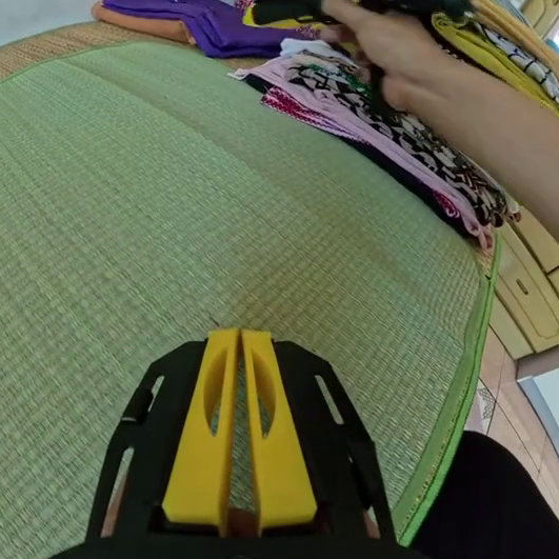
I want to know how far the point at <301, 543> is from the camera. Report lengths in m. Approximately 0.042 meters.
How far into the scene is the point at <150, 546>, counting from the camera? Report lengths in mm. 37 millimeters.
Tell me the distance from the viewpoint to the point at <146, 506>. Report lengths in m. The camera is 0.049 meters from the point at <146, 506>.
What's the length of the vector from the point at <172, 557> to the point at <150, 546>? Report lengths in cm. Straight line: 0.5 centimeters.
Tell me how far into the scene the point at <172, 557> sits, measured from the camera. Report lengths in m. Estimated at 0.036 meters.
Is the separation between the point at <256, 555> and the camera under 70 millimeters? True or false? true
